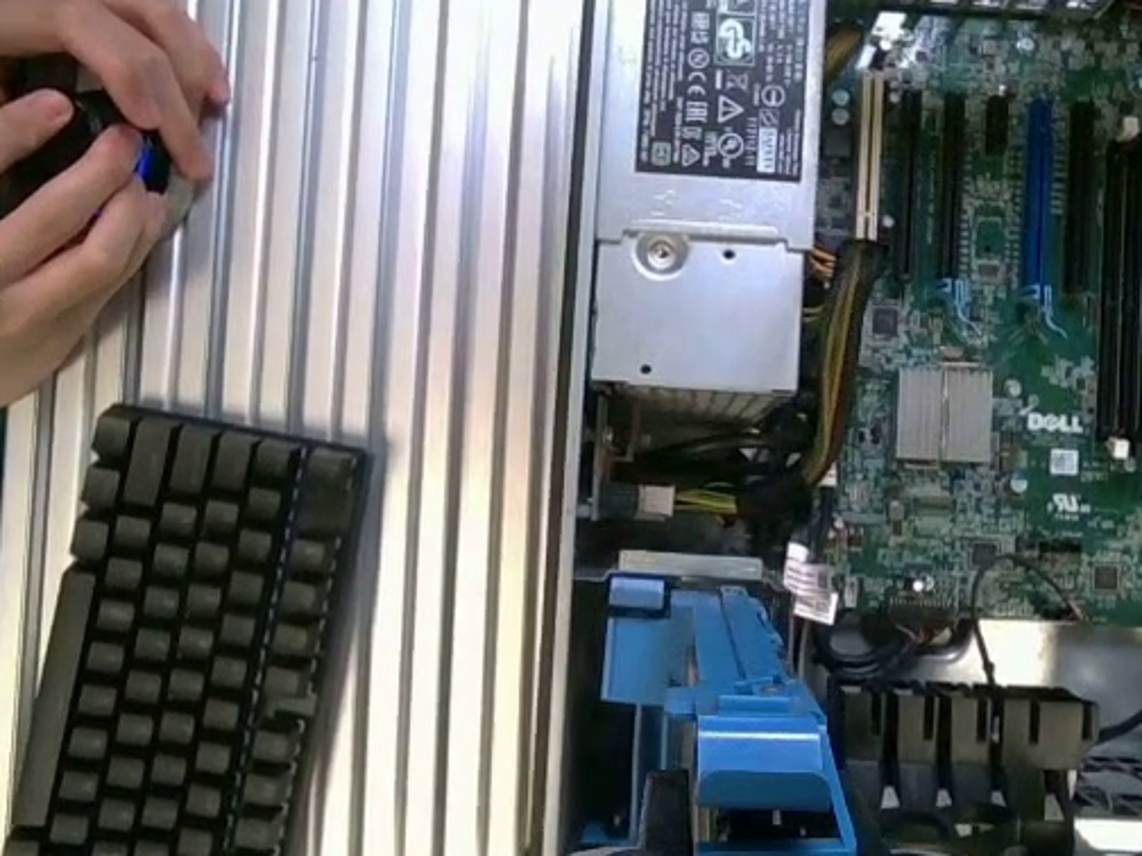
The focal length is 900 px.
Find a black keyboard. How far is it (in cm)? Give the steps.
Position in the image: (211, 535)
Edges: (39, 690), (303, 747)
Size in the image = sqrt((303 - 39)**2 + (747 - 690)**2) = 270 px
Physical size ~ 11.8 cm
Depth = focal length * physical size / size in the image = 900 * 11.8 / 270 = 39.3 cm
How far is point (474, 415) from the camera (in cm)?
43.2
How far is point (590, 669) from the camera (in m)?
0.284
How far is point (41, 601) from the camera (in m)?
0.426
